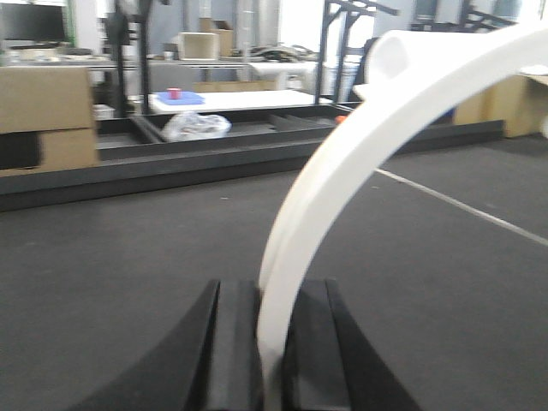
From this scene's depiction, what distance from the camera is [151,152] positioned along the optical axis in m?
1.248

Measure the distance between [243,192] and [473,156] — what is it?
817 mm

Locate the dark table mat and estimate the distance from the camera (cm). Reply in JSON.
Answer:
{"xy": [128, 257], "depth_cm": 74.8}

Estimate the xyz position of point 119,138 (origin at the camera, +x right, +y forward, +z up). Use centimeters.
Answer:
(-53.4, 156.0, 17.8)

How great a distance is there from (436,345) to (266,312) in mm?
554

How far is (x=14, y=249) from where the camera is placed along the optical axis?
2.523 feet

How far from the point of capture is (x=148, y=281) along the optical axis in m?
0.683

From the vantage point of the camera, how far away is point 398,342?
567 millimetres

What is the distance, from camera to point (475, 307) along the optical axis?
646 millimetres

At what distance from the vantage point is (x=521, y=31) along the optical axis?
85 mm

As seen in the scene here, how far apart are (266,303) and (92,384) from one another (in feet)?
1.586

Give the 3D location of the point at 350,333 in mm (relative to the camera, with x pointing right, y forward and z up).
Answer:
(18, 91, -31)

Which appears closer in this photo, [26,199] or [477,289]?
[477,289]

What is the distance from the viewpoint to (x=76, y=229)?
2.784ft

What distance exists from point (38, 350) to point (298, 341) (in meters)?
0.565

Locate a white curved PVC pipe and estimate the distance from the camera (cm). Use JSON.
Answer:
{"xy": [343, 146], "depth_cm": 9.3}

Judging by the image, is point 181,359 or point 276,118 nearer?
point 181,359

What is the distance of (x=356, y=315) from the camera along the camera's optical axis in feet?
2.026

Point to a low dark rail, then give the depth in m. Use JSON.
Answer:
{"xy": [215, 162], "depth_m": 1.104}

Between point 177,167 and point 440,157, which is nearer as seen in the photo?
point 177,167

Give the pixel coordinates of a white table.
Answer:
(240,100)
